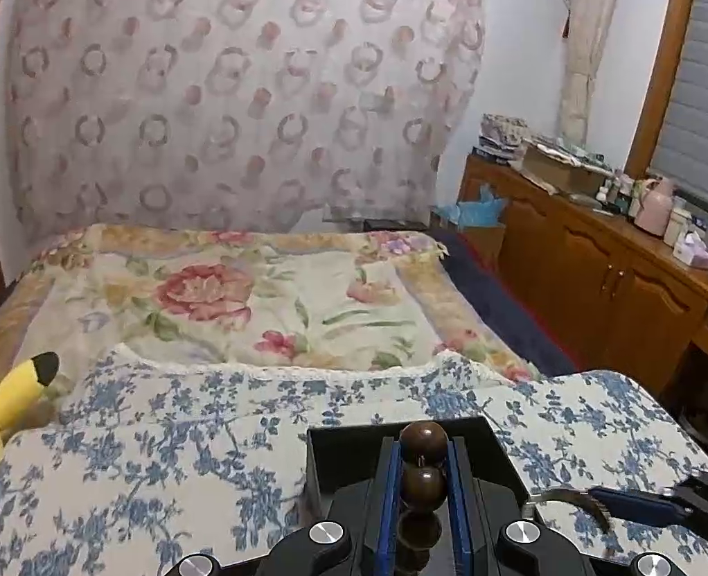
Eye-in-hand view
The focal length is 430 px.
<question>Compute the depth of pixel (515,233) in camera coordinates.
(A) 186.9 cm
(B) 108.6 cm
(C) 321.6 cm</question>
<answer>(A)</answer>
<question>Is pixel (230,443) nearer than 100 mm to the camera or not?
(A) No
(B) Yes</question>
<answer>(A)</answer>
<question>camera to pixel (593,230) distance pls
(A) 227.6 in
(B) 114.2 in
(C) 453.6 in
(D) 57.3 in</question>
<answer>(D)</answer>
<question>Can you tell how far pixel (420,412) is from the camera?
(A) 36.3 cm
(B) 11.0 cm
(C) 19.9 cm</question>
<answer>(A)</answer>
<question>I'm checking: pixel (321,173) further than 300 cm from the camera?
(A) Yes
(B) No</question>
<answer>(B)</answer>
